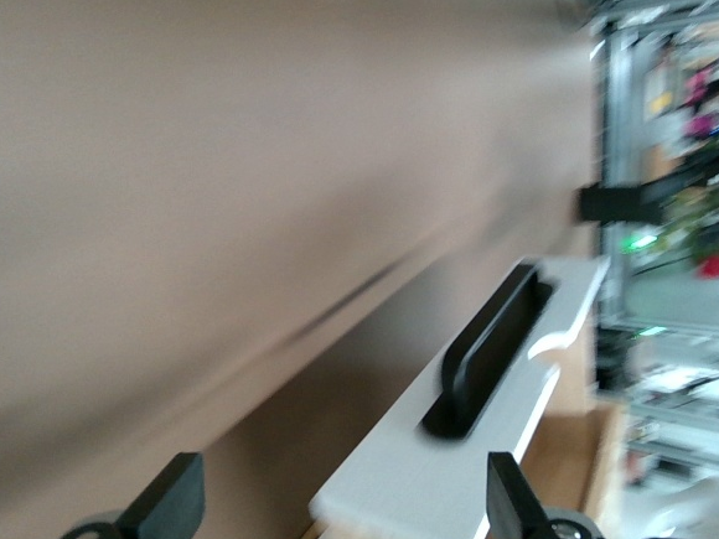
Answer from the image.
For this photo, is the surface at column 423, row 72 or the surface at column 454, row 291 closer to the camera? the surface at column 423, row 72
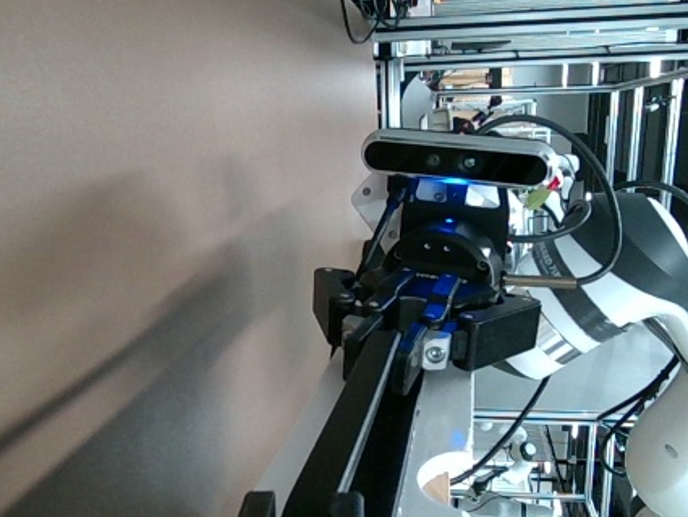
For this photo, is the surface at column 423, row 491 or the surface at column 381, row 31 closer to the camera? the surface at column 423, row 491
